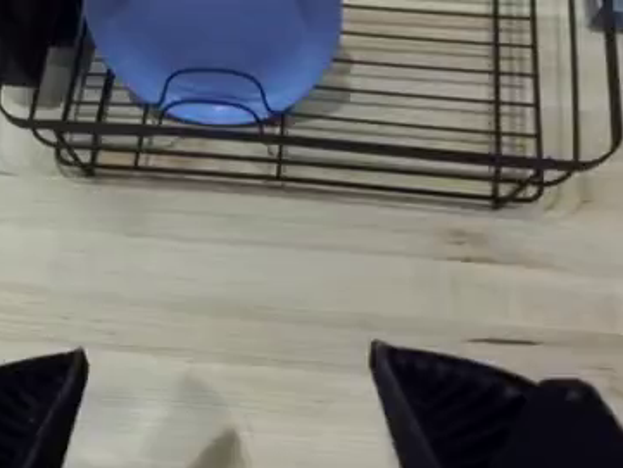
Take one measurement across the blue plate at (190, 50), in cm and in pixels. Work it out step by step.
Actual span ≈ 16.4 cm
Edges: (107, 62), (330, 62)
Span in pixels = 330 − 107 = 223 px
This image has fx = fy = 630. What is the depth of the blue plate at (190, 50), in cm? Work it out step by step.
Distance from the camera = focal length × actual span ÷ span in pixels = 630 × 16.4 ÷ 223 = 46.3 cm
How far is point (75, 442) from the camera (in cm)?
44.7
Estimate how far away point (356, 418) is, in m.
0.442
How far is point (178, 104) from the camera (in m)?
0.499
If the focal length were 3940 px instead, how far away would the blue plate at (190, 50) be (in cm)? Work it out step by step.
Distance from the camera = focal length × actual span ÷ span in pixels = 3940 × 16.4 ÷ 223 = 289.8 cm
